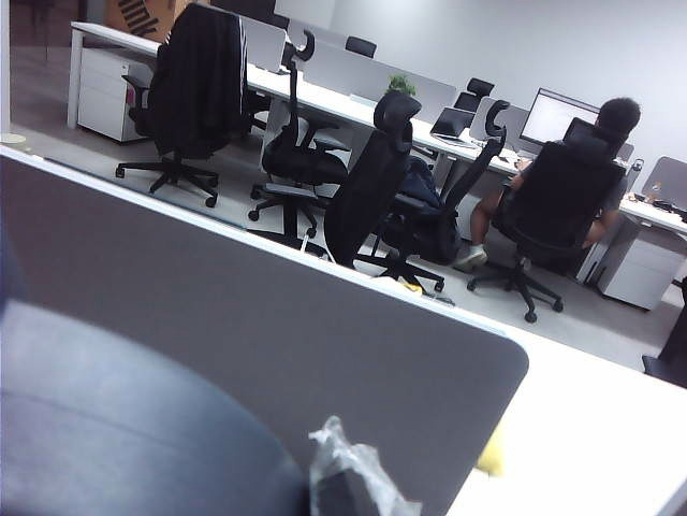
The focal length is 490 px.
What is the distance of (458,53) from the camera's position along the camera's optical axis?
4278mm

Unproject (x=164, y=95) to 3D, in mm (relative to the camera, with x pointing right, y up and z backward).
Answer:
(-1036, 903, -2748)

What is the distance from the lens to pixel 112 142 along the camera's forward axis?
11.642ft

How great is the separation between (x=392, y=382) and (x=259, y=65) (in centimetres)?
368.5

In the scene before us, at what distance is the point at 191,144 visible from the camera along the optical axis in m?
2.86

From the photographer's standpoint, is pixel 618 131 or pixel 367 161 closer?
pixel 367 161

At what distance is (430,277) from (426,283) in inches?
3.58

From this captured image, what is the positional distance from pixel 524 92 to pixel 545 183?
1.66 meters

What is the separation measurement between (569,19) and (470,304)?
2.54 metres

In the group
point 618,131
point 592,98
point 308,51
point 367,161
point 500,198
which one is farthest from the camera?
point 592,98

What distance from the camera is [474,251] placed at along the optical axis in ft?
11.05

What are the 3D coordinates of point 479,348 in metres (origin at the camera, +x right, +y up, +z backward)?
(0.126, -0.089, -0.474)

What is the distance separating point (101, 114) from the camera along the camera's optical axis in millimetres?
3512

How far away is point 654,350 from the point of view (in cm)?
311.7

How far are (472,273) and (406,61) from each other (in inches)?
86.85

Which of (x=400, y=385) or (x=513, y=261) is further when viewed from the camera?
(x=513, y=261)

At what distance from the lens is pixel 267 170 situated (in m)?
3.17

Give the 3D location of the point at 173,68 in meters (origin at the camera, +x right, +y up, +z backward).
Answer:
(-0.966, 1.030, -2.687)

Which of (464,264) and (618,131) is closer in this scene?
(618,131)

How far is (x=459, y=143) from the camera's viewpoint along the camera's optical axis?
3434mm

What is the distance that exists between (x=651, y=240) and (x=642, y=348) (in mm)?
841

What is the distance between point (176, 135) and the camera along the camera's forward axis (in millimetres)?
2821

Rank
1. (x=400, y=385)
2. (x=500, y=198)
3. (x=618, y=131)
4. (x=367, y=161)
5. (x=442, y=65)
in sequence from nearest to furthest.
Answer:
(x=400, y=385) → (x=367, y=161) → (x=618, y=131) → (x=500, y=198) → (x=442, y=65)
